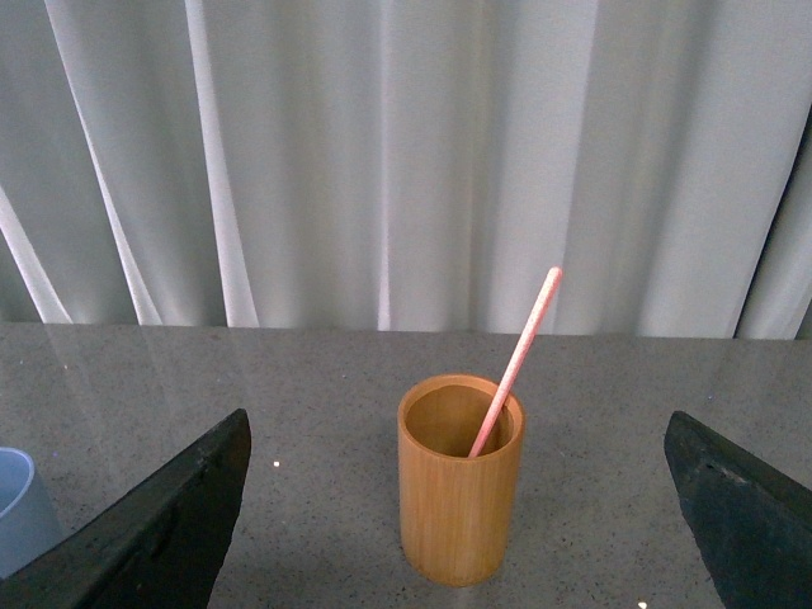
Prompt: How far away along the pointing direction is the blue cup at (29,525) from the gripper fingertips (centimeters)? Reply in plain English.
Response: Looking down the gripper's axis, the fingertips are behind the blue cup at (29,525) by 12.3 cm.

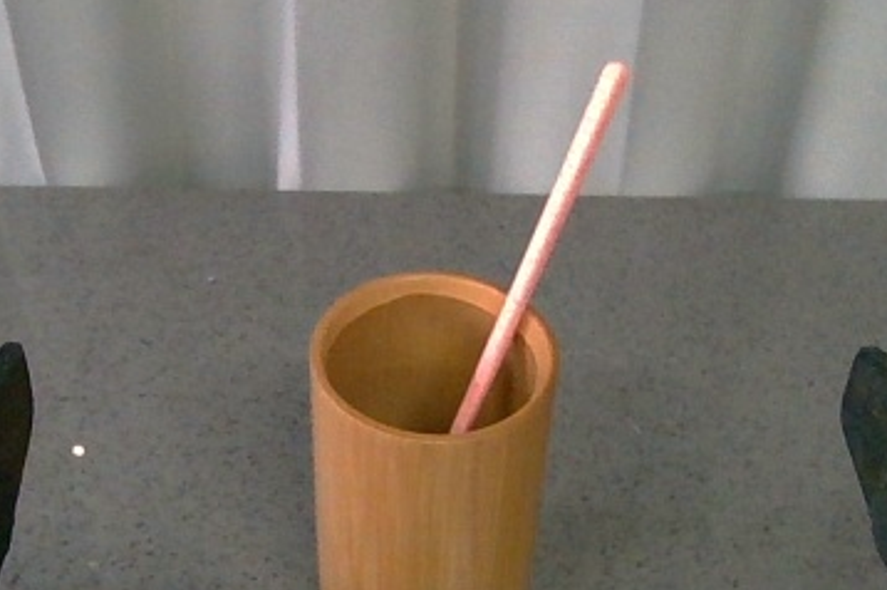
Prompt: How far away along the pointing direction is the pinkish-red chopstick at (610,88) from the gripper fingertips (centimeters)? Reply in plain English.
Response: Looking down the gripper's axis, the fingertips are behind the pinkish-red chopstick at (610,88) by 20.3 cm.

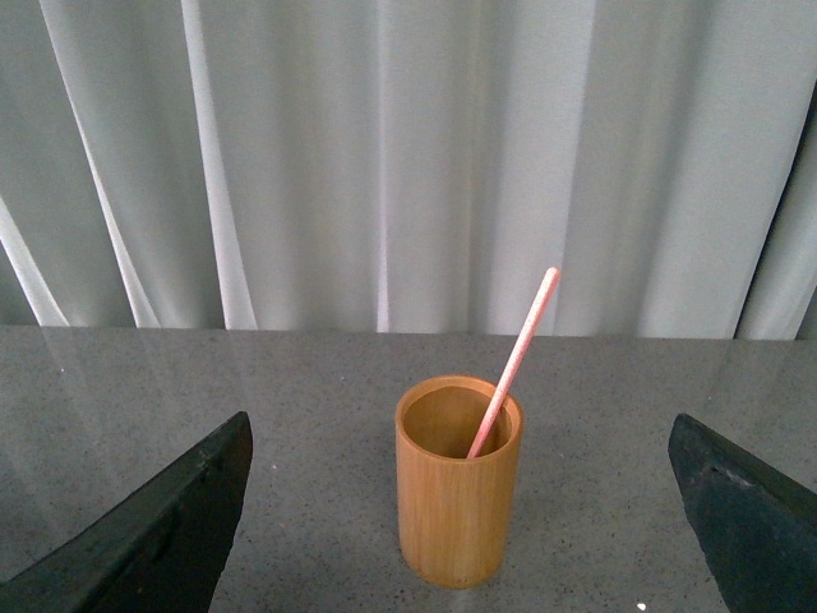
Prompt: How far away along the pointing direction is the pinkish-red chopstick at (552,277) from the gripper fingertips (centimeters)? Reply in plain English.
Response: Looking down the gripper's axis, the fingertips are behind the pinkish-red chopstick at (552,277) by 20.2 cm.

